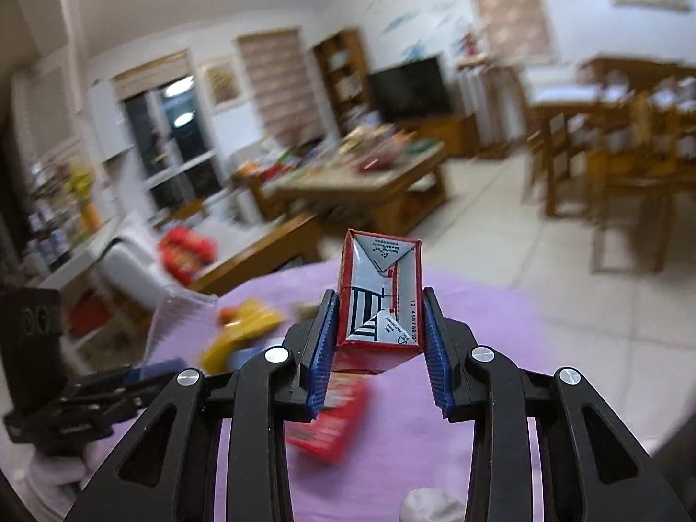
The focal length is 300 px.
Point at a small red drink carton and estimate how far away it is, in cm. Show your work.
Position in the image: (380, 293)
Edges: (338, 300), (423, 308)
Size in pixels = √((423 - 338)² + (308 - 300)²) = 85 px
Real size ≈ 3.1 cm
Distance = focal length · real size / size in pixels = 300 · 3.1 / 85 = 10.9 cm
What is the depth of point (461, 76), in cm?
289.5
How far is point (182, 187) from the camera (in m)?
3.136
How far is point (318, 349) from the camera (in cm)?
8.3
